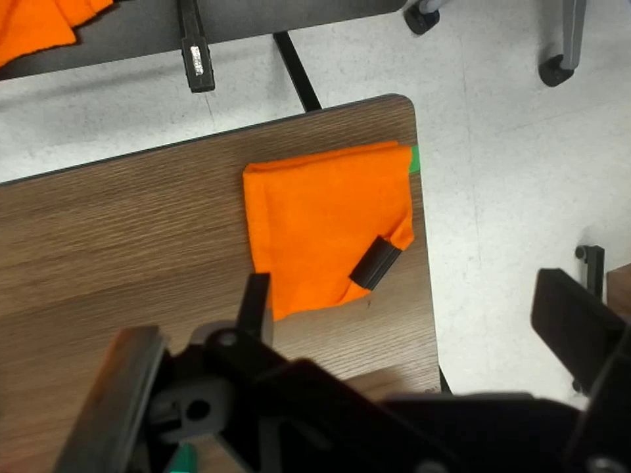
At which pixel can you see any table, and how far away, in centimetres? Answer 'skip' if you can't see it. x=115, y=230, 41 centimetres
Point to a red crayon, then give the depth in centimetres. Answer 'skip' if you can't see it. skip
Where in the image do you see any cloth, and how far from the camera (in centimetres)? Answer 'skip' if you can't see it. x=328, y=224, 44 centimetres
